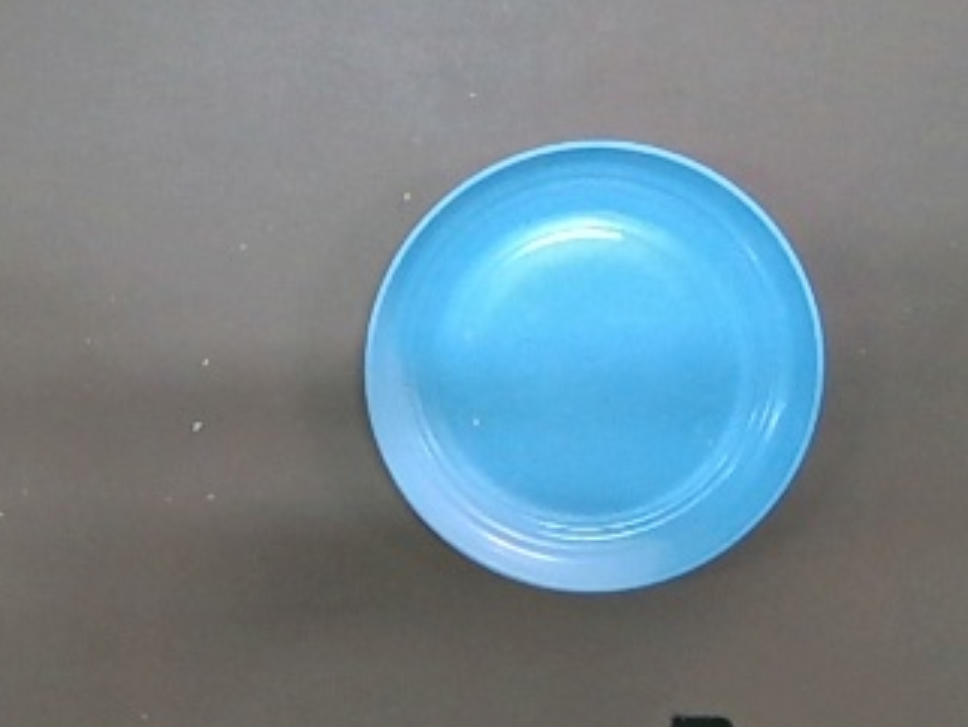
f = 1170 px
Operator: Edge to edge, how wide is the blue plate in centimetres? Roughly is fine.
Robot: About 20 centimetres
